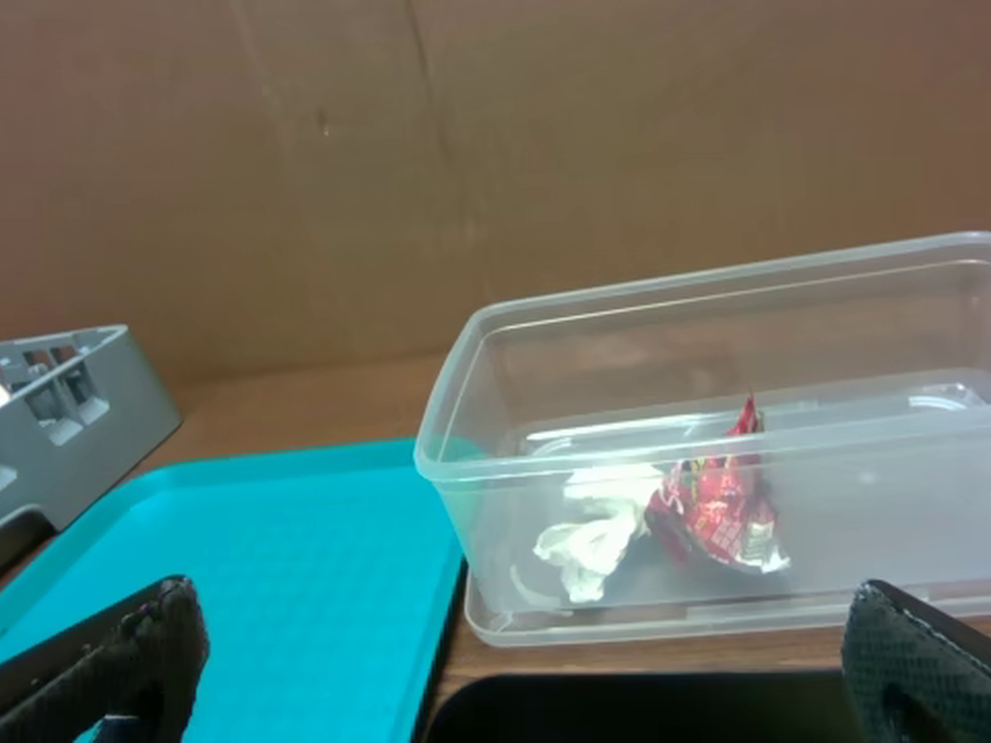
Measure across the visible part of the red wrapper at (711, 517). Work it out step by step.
Actual span ≈ 5.3 cm
Edge pixels: (647, 523), (774, 512)
Span in pixels = √((774 - 647)² + (523 - 512)²) = 127 px
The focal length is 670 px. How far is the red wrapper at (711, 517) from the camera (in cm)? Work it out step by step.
Distance = focal length × actual span / span in pixels = 670 × 5.3 / 127 = 28.0 cm
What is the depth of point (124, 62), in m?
0.571
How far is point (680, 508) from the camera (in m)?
0.280
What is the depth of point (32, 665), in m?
0.067
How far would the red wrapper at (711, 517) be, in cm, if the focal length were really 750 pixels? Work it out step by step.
Distance = focal length × actual span / span in pixels = 750 × 5.3 / 127 = 31.3 cm
